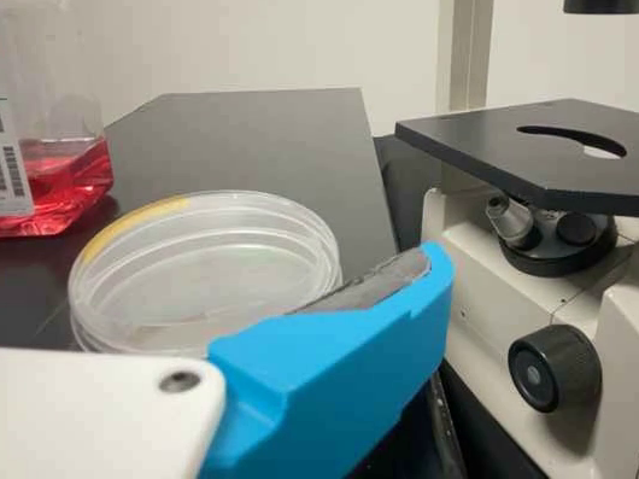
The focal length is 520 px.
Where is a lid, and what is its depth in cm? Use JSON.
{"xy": [187, 270], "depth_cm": 23.5}
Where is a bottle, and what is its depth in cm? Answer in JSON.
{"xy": [48, 152], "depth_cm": 27.2}
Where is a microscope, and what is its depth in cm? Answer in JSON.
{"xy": [597, 226], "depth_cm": 33.9}
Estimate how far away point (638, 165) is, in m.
0.291
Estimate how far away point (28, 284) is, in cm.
23.4
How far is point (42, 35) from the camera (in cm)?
26.6
